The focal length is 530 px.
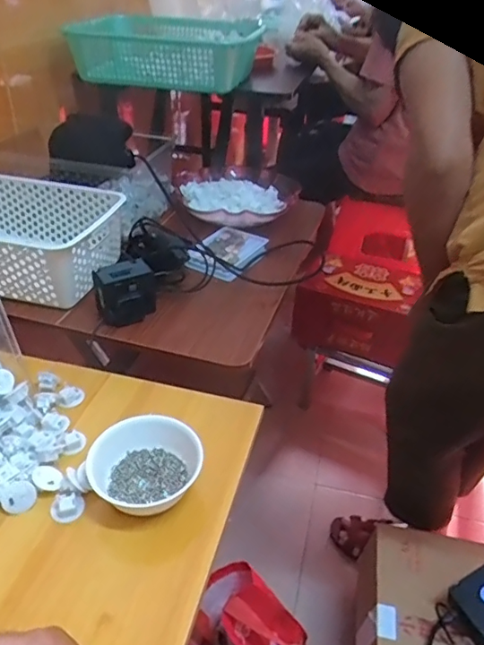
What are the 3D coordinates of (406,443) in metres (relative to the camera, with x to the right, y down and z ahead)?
(0.239, 0.176, 0.764)

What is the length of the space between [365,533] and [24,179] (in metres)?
0.92

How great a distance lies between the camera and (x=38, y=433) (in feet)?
2.01

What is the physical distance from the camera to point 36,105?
1043mm

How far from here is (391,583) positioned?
2.517ft

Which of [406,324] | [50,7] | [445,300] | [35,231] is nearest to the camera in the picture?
[445,300]

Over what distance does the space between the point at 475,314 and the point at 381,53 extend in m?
0.72

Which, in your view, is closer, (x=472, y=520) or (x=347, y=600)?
(x=347, y=600)

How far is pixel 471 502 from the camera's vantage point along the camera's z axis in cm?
108.4

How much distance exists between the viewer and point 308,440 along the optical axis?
1.28 metres

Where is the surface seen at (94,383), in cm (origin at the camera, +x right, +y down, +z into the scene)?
(-20.1, 8.4, 72.2)

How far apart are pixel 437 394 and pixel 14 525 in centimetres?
48.8

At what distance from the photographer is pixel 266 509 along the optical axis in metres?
1.16

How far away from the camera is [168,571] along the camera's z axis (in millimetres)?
512

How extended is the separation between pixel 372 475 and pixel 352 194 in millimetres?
737

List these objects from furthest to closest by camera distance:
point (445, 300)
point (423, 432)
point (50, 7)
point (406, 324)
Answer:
point (50, 7) → point (406, 324) → point (423, 432) → point (445, 300)

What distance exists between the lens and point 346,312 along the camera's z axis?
1.16 metres

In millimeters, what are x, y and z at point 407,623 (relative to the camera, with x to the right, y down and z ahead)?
(228, 415, 730)

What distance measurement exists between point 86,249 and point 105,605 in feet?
1.55

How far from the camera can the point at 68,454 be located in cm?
60.2

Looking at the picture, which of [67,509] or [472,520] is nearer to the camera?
[67,509]

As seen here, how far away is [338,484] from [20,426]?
30.20 inches

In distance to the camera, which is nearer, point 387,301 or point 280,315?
point 387,301
